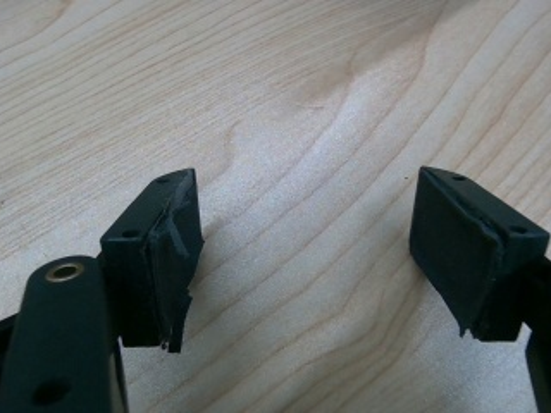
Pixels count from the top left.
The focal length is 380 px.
Distance of pixel (500, 248) from the lens?
[A] 10 centimetres
[B] 7 centimetres
[C] 14 centimetres
Answer: [B] 7 centimetres
depth from camera for pixel (166, 67)
[A] 9 centimetres
[B] 22 centimetres
[C] 35 centimetres
[D] 14 centimetres
Answer: [D] 14 centimetres
checking depth order, pixel (484, 381) or pixel (198, 190) nearer the camera?
[A] pixel (198, 190)
[B] pixel (484, 381)
Answer: [B] pixel (484, 381)
